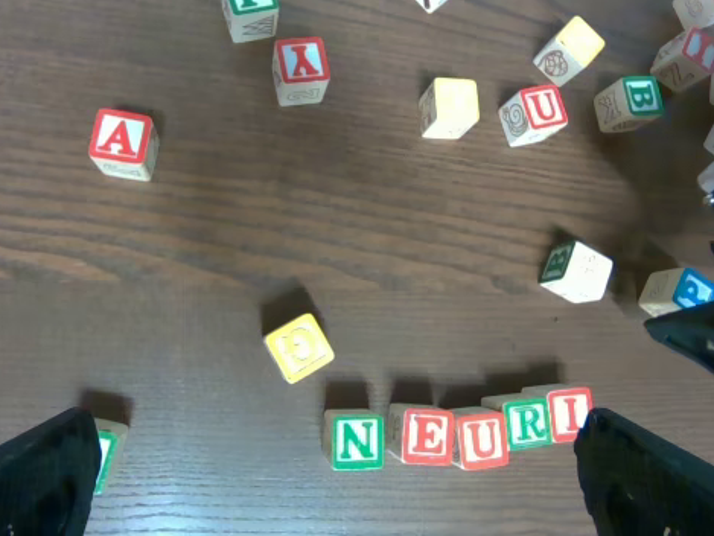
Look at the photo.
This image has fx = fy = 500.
(1) How wide does the yellow-sided cube located at (297, 346) measure? Tell me briefly.
Solution: Best guess: 3.0 cm.
